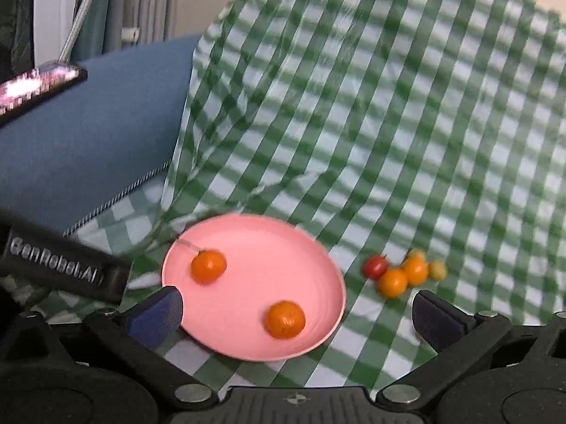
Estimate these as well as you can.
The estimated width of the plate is twenty centimetres.
